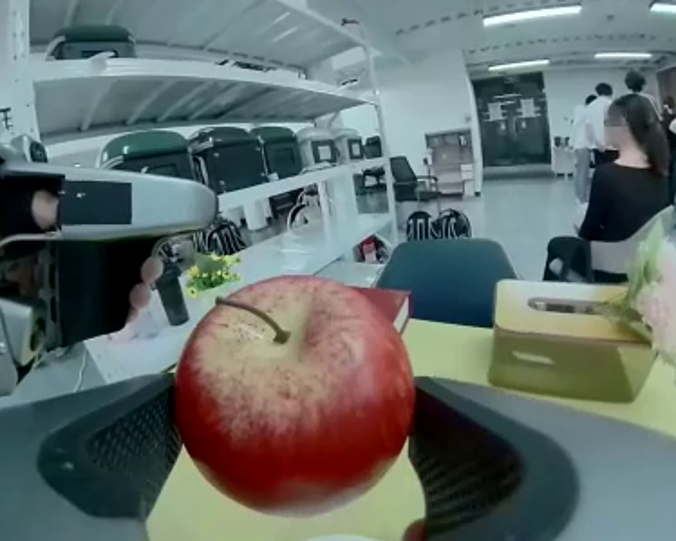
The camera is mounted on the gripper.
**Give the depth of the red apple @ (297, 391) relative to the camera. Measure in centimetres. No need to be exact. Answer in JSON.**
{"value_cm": 7}

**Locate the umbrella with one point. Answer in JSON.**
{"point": null}

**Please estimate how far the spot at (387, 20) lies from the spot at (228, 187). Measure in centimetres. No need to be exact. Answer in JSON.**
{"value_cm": 389}

